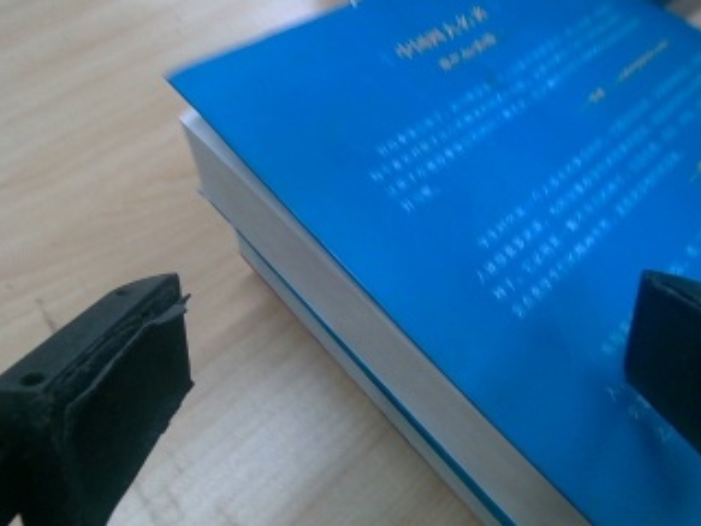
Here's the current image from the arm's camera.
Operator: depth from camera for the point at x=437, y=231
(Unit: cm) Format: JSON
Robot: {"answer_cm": 12.0}
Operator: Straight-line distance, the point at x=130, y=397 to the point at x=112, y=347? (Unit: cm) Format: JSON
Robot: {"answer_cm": 0.9}
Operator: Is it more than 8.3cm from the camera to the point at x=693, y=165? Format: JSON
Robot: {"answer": true}
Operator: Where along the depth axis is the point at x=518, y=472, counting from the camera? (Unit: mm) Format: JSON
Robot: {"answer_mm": 102}
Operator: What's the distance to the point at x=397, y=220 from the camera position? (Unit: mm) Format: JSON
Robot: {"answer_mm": 121}
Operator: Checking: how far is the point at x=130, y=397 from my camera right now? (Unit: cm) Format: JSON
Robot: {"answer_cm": 7.1}
